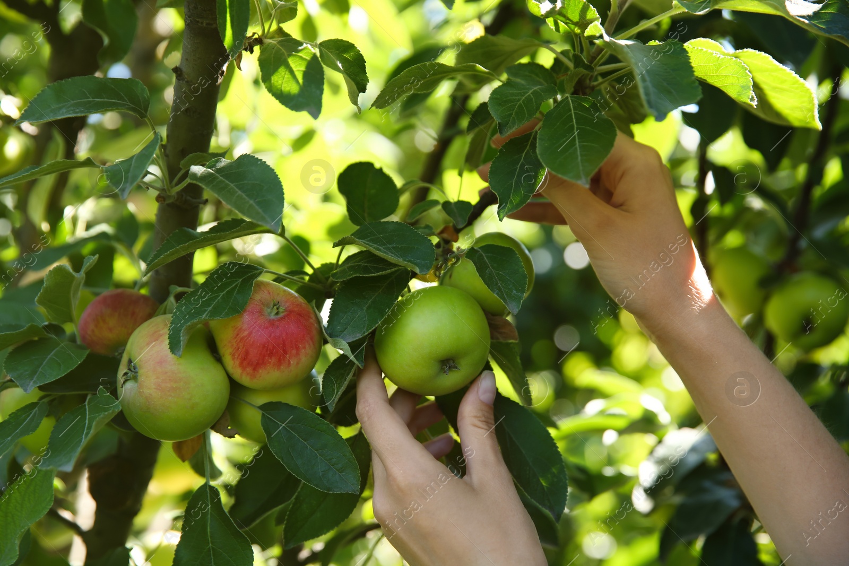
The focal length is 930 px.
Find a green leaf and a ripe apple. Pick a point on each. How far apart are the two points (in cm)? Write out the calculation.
Green leaf: pixel (86, 98), depth ≈ 53.4 cm
Ripe apple: pixel (171, 383), depth ≈ 52.8 cm
Offset in the image plane ≈ 17.1 cm
Depth offset = 53.4 − 52.8 = 0.6 cm
Distance = √(offset in the image plane² + depth offset²) = √(17.1² + 0.6²) = 17.1 cm
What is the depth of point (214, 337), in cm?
56.8
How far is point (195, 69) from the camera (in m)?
0.569
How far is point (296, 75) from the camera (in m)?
0.565
